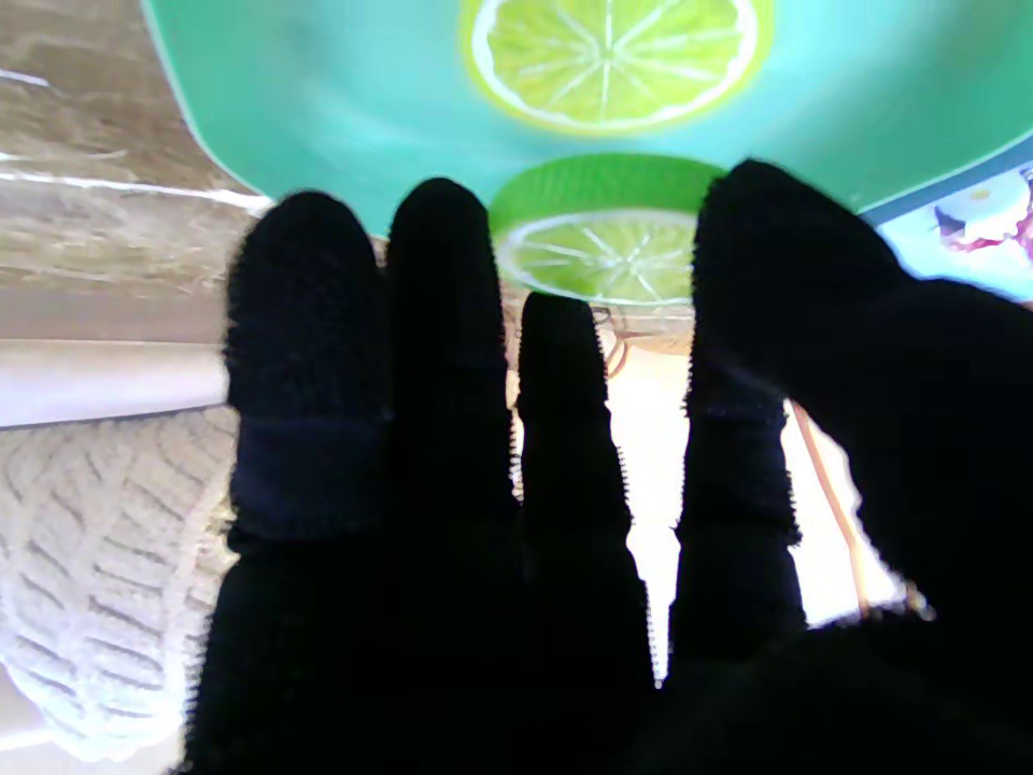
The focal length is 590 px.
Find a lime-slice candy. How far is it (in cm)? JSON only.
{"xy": [592, 66], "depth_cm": 10.7}
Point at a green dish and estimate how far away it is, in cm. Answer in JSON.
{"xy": [860, 82], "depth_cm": 11.3}
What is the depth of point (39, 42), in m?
0.112
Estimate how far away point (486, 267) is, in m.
0.107
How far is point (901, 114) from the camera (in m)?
0.115
